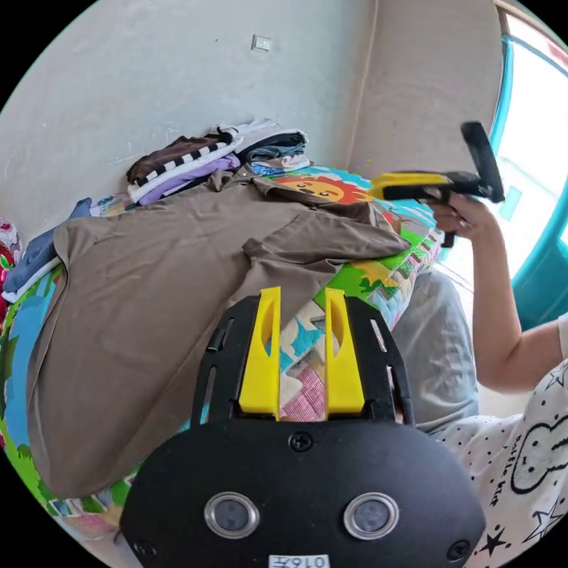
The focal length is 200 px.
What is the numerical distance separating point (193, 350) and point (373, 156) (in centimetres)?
197.3

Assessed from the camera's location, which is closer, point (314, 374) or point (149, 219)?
point (314, 374)

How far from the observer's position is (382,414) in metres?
0.052

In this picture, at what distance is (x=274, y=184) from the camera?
576mm

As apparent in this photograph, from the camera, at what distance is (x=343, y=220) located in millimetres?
447

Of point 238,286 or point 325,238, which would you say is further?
point 325,238

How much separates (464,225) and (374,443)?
325 millimetres

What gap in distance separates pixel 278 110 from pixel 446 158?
1.316 metres

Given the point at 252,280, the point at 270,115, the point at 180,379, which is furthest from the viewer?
the point at 270,115

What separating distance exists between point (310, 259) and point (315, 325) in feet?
0.451

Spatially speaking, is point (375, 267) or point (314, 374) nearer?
point (314, 374)

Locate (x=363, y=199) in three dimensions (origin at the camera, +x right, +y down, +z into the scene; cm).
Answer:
(27.4, -30.0, 61.9)

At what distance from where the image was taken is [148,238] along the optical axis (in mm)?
432

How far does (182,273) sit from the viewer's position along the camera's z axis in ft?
1.094

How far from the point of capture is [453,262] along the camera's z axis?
155.7cm

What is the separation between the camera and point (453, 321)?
0.375 metres

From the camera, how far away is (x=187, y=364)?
0.221 metres

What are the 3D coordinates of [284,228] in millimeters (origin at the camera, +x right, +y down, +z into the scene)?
(-1, -125, 432)

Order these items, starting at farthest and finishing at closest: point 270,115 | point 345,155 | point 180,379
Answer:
point 345,155
point 270,115
point 180,379

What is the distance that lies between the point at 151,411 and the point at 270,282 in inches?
9.72

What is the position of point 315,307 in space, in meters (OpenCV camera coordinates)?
(0.046, 0.033, 0.283)

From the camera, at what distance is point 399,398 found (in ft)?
0.187

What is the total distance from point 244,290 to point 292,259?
0.109 metres
